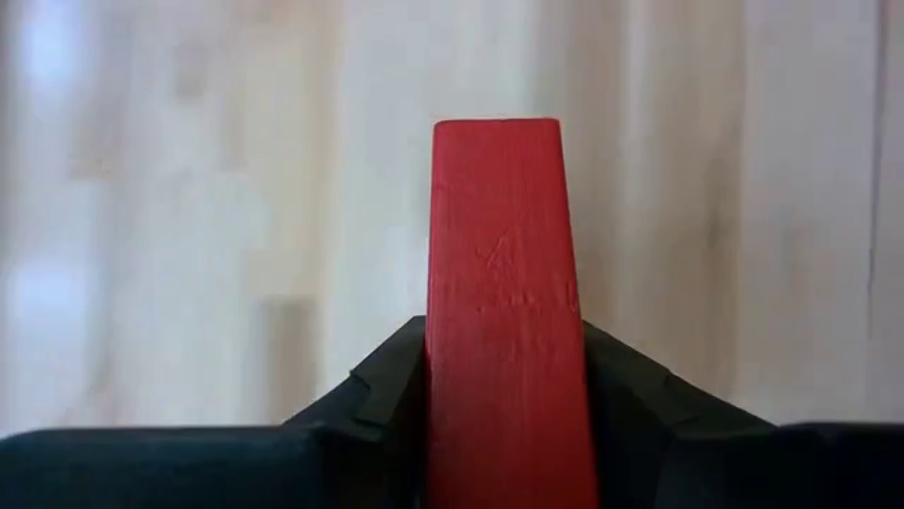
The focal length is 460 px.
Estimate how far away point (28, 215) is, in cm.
25.1
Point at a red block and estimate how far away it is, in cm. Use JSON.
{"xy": [510, 450], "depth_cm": 7.4}
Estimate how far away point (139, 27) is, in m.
0.237
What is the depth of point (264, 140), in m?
0.219
